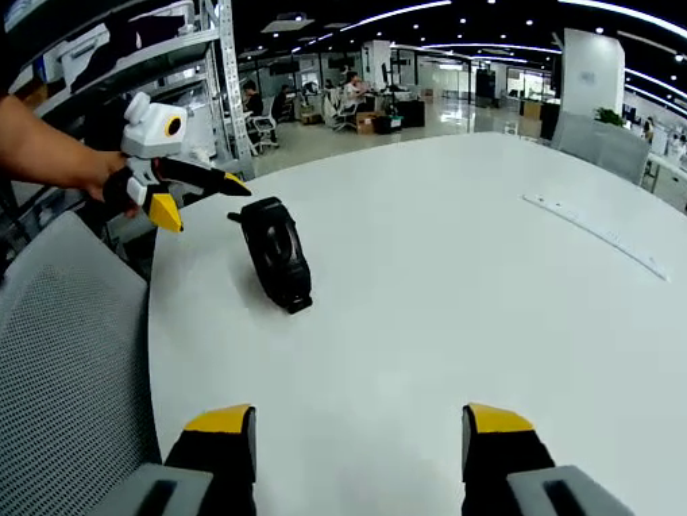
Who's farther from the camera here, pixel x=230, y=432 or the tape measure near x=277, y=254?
The tape measure near x=277, y=254 is further away.
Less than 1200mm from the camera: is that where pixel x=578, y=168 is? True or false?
true
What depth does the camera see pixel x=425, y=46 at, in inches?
187.0in or so.
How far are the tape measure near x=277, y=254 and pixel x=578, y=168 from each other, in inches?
I'd say 34.6in.
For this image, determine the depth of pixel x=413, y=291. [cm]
Its depth is about 26.4cm.
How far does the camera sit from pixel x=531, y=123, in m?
Maybe 4.016m.
